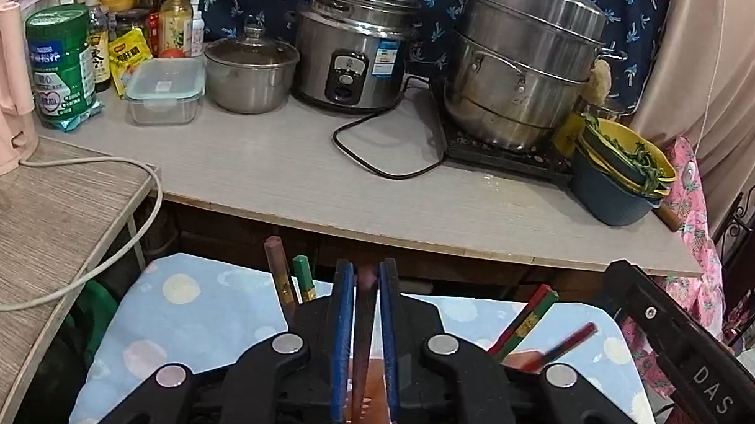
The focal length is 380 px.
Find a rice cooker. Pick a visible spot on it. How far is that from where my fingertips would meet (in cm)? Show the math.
Where the fingertips would meet: pixel (366, 269), depth ≈ 13.1 cm
Rice cooker: pixel (357, 26), depth ≈ 65.9 cm
Forward = object depth - fingertip depth = 65.9 - 13.1 = 52.8 cm
Right of the fingertips ≈ -1.8 cm
Down from the fingertips ≈ -29.5 cm
Total distance = √(forward² + right² + down²) = √(52.8² + (-1.8)² + (-29.5)²) = 60.5 cm
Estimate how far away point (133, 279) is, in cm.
55.1
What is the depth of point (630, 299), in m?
0.135
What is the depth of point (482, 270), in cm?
70.8
